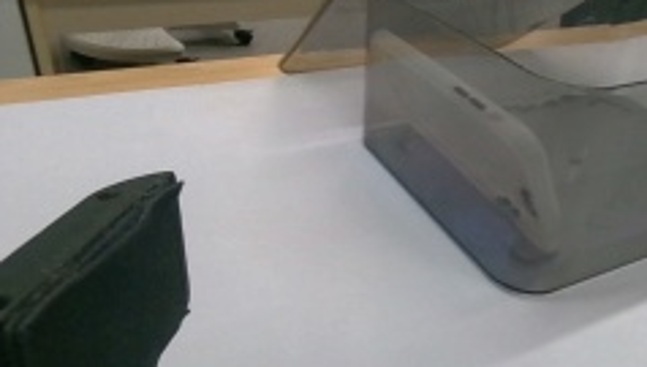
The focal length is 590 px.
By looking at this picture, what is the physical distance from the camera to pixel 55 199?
11.94 inches

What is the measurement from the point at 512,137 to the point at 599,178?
0.126 feet

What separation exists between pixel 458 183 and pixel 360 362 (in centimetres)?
9.2

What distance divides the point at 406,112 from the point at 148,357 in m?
0.23

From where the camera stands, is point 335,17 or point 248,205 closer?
point 248,205

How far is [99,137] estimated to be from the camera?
14.11 inches

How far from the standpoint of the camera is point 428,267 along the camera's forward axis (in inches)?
10.33

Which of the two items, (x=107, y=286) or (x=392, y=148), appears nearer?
(x=107, y=286)

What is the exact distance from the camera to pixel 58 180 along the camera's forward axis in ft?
1.04

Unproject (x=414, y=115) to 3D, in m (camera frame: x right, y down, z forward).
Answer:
(0.045, -0.034, 0.288)

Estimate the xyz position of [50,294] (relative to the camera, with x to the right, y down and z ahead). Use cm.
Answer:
(-2.8, 1.1, 6.5)

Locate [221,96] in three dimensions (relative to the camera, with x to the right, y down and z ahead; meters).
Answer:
(-0.067, -0.059, 0.408)

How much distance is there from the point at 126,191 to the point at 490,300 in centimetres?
19.0

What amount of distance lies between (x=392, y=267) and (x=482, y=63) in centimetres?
9.8

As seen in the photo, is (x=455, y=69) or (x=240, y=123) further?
(x=240, y=123)

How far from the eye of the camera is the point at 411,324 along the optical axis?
0.765ft

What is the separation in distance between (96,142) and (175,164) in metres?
0.05

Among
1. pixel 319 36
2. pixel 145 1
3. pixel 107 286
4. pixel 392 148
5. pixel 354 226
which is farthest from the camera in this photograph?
pixel 145 1

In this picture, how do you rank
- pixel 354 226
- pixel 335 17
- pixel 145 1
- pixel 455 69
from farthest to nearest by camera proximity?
pixel 145 1
pixel 335 17
pixel 354 226
pixel 455 69

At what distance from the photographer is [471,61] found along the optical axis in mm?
230

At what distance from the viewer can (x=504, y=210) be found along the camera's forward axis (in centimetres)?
23.5

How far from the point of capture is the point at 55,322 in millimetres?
66

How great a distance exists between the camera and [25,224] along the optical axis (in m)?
0.29
